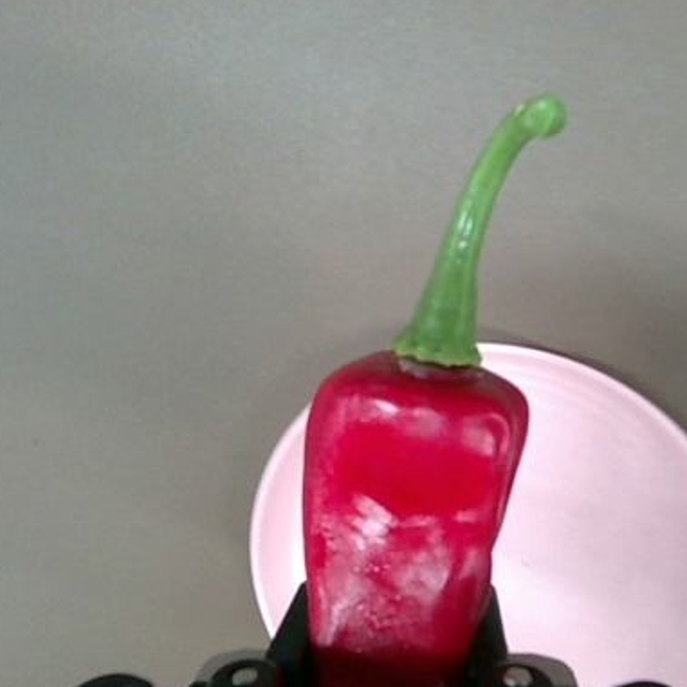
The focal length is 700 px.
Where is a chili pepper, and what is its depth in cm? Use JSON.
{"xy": [417, 433], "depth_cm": 11.0}
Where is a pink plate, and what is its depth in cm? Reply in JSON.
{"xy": [624, 581], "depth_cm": 28.3}
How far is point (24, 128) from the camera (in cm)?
30.0
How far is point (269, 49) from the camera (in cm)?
27.1
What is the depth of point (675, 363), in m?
0.266
